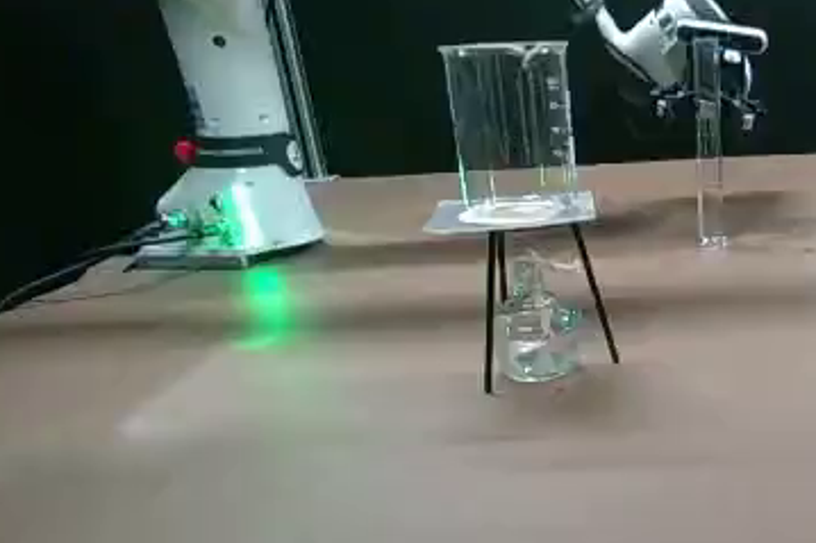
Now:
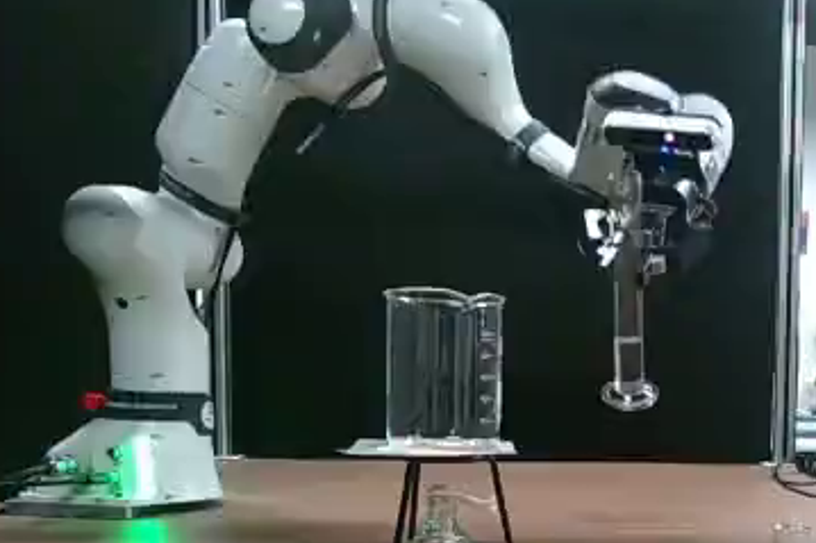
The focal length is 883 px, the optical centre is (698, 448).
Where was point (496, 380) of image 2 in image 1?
[567, 133]
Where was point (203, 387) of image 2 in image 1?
[283, 123]
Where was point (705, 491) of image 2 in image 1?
[802, 194]
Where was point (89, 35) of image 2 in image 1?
out of view
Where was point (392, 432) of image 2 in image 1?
[469, 195]
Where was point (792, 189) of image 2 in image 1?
out of view
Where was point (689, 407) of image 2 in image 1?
[785, 91]
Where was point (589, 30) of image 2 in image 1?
out of view
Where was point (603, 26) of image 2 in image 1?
out of view
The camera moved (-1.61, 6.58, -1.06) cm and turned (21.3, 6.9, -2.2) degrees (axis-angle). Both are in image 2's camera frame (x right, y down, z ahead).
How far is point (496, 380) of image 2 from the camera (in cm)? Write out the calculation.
In image 1: (567, 133)
Lens distortion: small
Without the rotation = (567, 133) rotated by (-21.3, -6.9, 2.2) degrees = (472, 464)
Parallax in y = 464 − 380 = 84 px
Pixels from centre = 464 − 448 = 16 px
Depth = (focal length × move down − pixels from centre × move ahead) / parallax = (883 × 6.58 − 16 × (-1.06)) / 84 = (5810.14 − (-16.96)) / 84 = 5827.1 / 84 = 69.4 cm
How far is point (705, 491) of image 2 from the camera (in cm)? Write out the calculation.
In image 1: (802, 194)
Lens distortion: small
Without the rotation = (802, 194) rotated by (-21.3, -6.9, 2.2) degrees = (695, 532)
Parallax in y = 532 − 491 = 41 px
Pixels from centre = 532 − 448 = 84 px
Depth = (focal length × move down − pixels from centre × move ahead) / parallax = (883 × 6.58 − 84 × (-1.06)) / 41 = (5810.14 − (-89.04)) / 41 = 5899.18 / 41 = 143.9 cm
